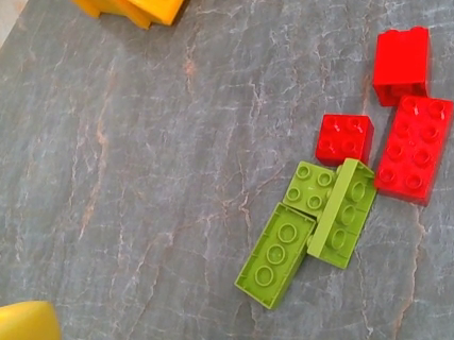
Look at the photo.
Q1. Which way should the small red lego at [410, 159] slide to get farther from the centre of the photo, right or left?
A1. Right

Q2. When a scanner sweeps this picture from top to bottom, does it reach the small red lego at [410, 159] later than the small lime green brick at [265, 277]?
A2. No

